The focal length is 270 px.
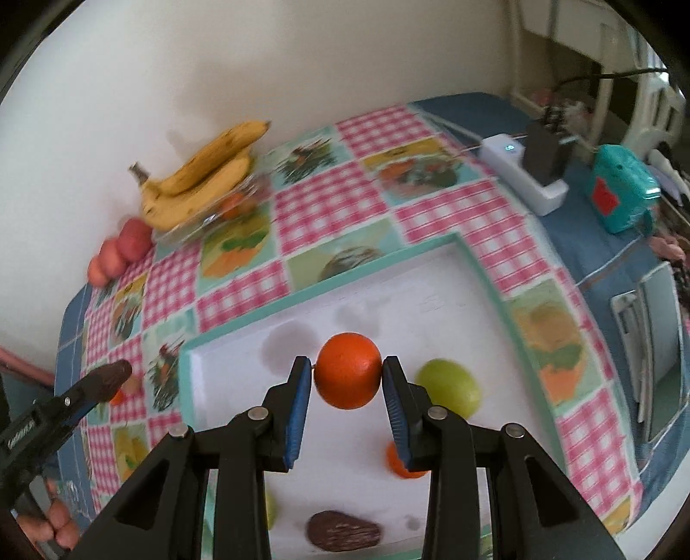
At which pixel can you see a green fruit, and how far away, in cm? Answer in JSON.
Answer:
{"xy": [451, 387], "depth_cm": 15.1}

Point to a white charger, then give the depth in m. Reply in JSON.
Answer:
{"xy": [538, 194], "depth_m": 0.204}

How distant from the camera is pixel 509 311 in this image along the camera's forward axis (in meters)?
0.164

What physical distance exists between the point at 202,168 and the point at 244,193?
0.273ft

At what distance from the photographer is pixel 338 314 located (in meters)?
0.230

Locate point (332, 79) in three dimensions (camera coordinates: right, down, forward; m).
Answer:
(-0.018, -0.336, 0.309)

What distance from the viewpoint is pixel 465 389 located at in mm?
146

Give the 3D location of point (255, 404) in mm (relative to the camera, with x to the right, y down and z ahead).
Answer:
(-79, 97, 215)

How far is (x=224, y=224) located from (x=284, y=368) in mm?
226

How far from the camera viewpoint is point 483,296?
197 millimetres

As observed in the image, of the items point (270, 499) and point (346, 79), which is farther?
point (346, 79)

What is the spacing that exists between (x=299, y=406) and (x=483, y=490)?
0.167 metres

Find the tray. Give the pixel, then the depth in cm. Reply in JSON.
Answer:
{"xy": [431, 293], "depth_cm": 21.5}

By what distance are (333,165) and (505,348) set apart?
0.980 ft

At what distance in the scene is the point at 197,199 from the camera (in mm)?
277

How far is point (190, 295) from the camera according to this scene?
0.949 ft

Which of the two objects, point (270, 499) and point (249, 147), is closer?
point (270, 499)

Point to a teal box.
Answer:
(621, 192)

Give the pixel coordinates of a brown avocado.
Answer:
(343, 536)

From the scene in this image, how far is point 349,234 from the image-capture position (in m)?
0.258

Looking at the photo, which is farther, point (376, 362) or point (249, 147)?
point (249, 147)

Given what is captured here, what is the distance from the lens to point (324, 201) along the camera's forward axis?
0.289 metres
